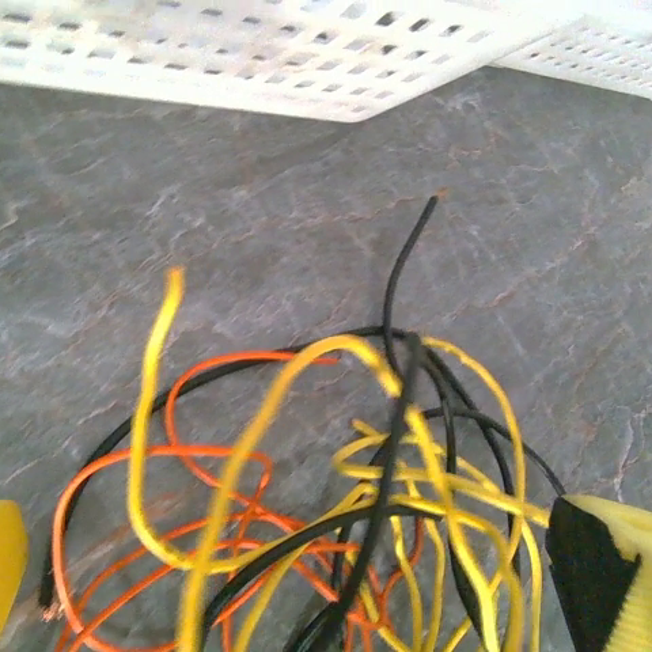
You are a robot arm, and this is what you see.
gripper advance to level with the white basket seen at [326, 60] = 0.102m.
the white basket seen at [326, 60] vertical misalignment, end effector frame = 0.074m up.
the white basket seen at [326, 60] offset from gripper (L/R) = 0.012m to the right.
